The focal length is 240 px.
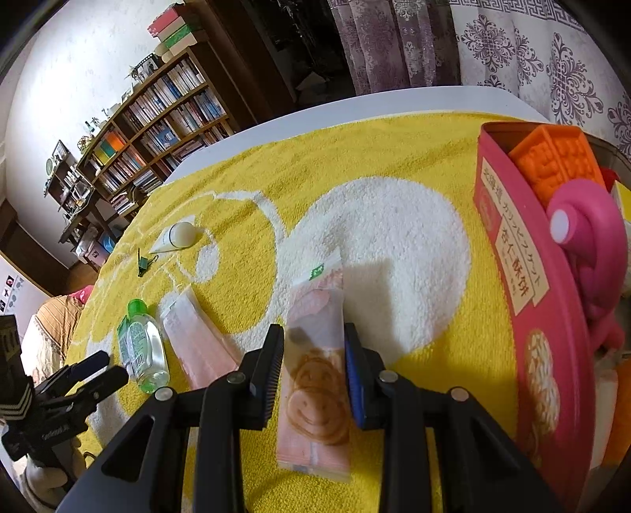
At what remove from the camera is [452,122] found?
0.209 m

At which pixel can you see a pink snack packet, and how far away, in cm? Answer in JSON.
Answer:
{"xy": [316, 367], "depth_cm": 9.8}

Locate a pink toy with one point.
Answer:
[588,221]

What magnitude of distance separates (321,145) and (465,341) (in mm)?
260

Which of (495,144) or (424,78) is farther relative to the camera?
(424,78)

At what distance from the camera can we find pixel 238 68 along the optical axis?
1047 mm

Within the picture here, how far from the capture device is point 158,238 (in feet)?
0.901

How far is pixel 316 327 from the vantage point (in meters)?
0.113

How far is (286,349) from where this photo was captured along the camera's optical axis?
11.2cm

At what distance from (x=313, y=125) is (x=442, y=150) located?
0.215m

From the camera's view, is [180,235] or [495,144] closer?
[495,144]

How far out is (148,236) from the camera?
31.5 centimetres

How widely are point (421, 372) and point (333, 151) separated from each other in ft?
0.768

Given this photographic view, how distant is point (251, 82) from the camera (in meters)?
1.141

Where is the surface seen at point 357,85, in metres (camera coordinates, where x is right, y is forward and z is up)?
(0.139, 0.552, 0.541)

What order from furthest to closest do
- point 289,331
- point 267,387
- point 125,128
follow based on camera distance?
point 125,128 → point 289,331 → point 267,387

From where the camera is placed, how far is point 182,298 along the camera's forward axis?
182 millimetres

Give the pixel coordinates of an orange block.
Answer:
(552, 162)

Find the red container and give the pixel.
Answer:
(529, 300)

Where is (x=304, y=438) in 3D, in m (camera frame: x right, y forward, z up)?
(-0.003, 0.086, -0.073)

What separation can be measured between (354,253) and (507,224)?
0.323 ft

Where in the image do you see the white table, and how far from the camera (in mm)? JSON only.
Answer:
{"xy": [355, 107], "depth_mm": 328}
